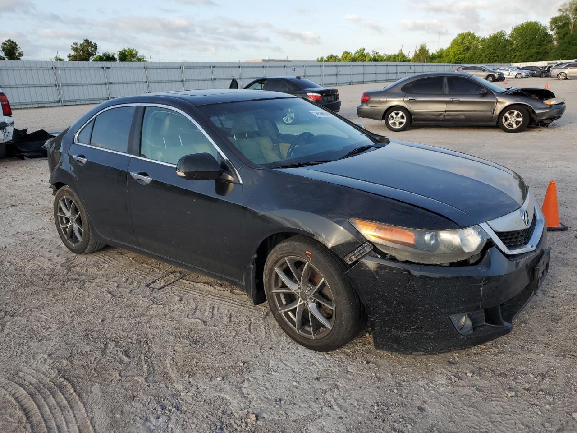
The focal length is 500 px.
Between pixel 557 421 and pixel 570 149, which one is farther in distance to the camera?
pixel 570 149

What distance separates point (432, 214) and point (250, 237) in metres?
1.22

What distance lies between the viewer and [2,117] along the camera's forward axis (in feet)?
32.8

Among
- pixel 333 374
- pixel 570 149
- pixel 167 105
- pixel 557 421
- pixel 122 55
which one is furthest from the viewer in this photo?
pixel 122 55

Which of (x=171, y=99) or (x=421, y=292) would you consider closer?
(x=421, y=292)

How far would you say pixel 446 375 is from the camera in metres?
2.95

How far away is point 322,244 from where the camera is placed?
3010 mm

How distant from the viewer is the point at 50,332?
12.0ft

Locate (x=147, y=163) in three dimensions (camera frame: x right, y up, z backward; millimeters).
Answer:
(-1144, 429, -4051)

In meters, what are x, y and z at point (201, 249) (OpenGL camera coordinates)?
(-0.65, -0.25, -3.75)

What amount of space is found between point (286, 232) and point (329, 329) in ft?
2.19

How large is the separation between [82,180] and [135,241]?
90cm

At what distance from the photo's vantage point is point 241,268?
11.6ft

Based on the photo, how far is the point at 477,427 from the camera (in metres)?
2.50

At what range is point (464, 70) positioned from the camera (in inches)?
1502

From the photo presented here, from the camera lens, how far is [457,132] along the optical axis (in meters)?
13.5

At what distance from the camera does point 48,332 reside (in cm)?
367

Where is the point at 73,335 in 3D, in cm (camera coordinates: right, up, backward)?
(-155, -86, -361)

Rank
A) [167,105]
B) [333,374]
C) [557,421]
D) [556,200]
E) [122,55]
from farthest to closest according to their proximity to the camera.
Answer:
[122,55]
[556,200]
[167,105]
[333,374]
[557,421]

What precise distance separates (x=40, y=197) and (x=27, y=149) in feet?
13.2

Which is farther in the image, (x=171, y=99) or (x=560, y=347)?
(x=171, y=99)

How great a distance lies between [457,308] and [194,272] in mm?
2064

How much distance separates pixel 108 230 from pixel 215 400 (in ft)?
7.65
